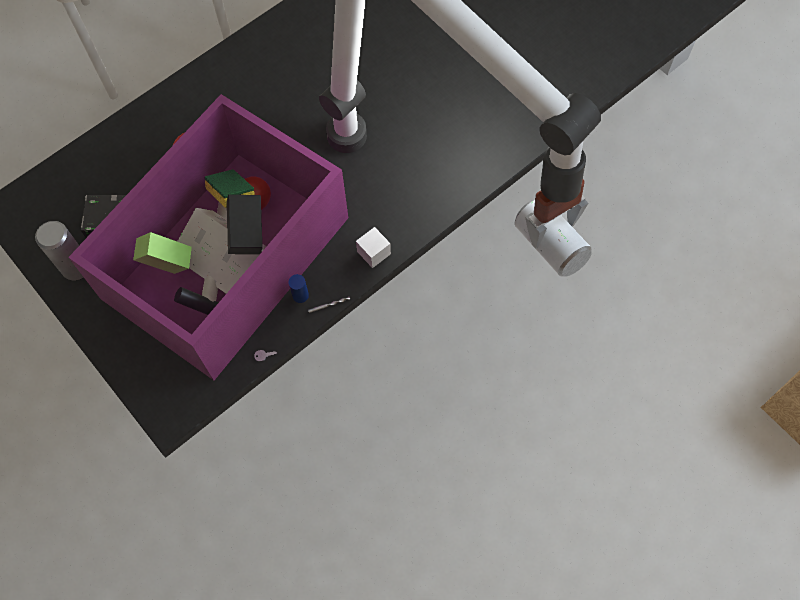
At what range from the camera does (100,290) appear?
1595mm

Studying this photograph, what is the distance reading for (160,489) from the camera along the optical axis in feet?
7.971

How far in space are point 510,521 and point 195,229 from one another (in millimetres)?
1189

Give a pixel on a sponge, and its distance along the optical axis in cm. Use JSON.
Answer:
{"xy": [227, 185], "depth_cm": 164.6}

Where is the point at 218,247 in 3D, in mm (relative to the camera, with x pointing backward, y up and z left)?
(-1620, 89, 308)

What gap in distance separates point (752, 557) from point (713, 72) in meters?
1.440

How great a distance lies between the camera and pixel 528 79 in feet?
4.128

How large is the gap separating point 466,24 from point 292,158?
1.593 ft

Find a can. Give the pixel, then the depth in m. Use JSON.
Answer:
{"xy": [557, 243], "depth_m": 1.483}

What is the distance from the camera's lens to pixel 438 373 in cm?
254.0

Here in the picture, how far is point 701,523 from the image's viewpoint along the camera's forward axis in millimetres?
2378

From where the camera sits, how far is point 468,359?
2554mm

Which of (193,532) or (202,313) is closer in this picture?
(202,313)

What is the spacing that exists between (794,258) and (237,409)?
5.196ft

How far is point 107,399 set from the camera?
2525 millimetres

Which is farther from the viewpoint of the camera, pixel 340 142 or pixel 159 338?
pixel 340 142

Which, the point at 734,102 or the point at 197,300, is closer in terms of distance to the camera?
the point at 197,300

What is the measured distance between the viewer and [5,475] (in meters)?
2.449

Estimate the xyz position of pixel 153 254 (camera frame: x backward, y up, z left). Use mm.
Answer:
(-1556, 74, 402)
